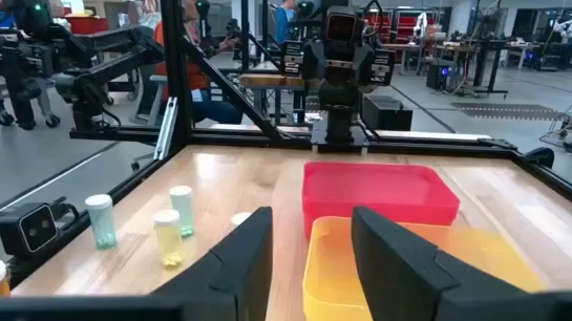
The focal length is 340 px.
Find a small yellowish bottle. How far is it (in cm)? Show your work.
Pixel: (167, 217)
Edges: (166, 210), (170, 267)
Span in pixels = √((170 - 166)² + (267 - 210)²) = 57 px
Actual span ≈ 6.4 cm
Depth = focal length · actual span / span in pixels = 340 · 6.4 / 57 = 38.2 cm
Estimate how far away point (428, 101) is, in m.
4.127
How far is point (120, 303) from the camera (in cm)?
3.4
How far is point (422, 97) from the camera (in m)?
4.291
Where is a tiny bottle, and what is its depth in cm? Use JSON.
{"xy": [100, 201], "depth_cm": 38.7}
